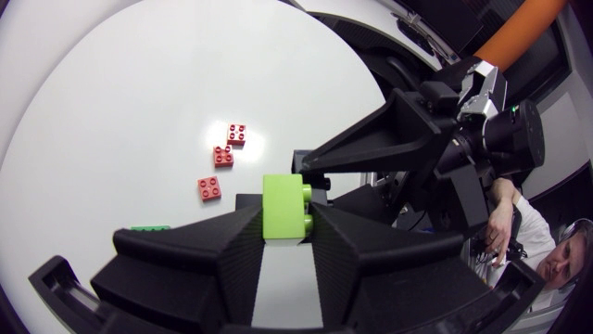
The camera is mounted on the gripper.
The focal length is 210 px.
Between the small lime-green plastic brick at pixel (284, 206) and pixel (128, 49), the one closer to the camera is the small lime-green plastic brick at pixel (284, 206).
Pixel (283, 311) sits 0.268 metres from the camera.
Measured from the camera, pixel (166, 196) is 0.289 metres away.
